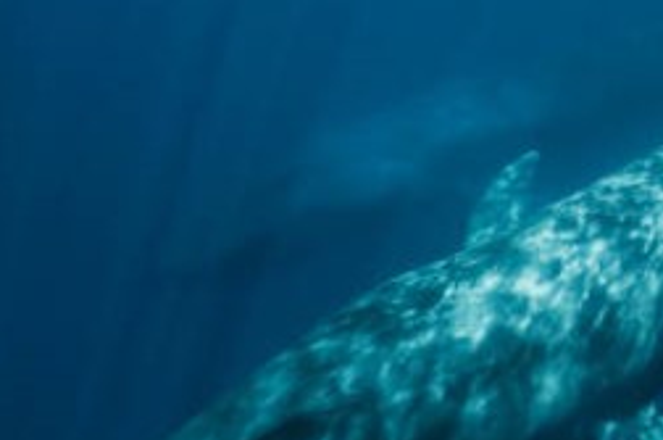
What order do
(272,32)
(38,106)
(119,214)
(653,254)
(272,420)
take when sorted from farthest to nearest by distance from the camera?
(272,32) > (38,106) > (119,214) > (653,254) > (272,420)

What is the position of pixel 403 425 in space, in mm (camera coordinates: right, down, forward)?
(342, 966, 4762)

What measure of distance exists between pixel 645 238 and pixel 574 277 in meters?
0.66

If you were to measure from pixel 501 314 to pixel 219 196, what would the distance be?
10716 millimetres

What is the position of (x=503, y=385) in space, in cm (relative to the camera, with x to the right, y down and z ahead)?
(88, 85, 515)

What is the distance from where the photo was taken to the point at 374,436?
4.65 m

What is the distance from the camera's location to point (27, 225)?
58.1ft

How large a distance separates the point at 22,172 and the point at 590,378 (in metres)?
15.2

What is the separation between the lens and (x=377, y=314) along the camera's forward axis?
530cm

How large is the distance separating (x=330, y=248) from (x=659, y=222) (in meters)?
8.23

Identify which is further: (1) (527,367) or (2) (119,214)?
(2) (119,214)

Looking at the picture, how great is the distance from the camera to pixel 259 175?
47.5 ft

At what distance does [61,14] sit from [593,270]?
24669 millimetres

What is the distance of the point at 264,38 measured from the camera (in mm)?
26401

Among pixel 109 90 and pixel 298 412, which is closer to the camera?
pixel 298 412

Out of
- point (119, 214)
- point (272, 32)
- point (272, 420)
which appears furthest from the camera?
point (272, 32)

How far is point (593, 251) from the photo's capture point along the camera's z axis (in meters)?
5.87

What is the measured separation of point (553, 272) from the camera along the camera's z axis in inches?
224

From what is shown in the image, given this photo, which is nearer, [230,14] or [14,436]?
[14,436]

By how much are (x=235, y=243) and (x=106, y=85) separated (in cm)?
1075

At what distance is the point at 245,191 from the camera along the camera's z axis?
1394 cm

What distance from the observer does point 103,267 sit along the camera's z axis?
55.0 ft

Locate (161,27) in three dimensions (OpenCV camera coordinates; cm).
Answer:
(-451, -513, 2824)
